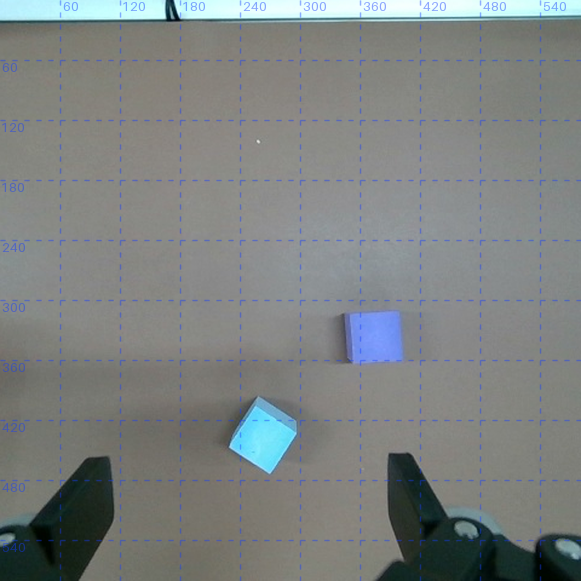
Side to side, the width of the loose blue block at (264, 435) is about 2.5 inches.
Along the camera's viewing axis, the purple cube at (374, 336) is 21.9 inches out.
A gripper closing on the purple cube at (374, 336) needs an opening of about 2.6 inches.
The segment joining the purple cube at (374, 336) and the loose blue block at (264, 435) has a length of 6.9 inches.
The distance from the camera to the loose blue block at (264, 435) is 21.9 inches.
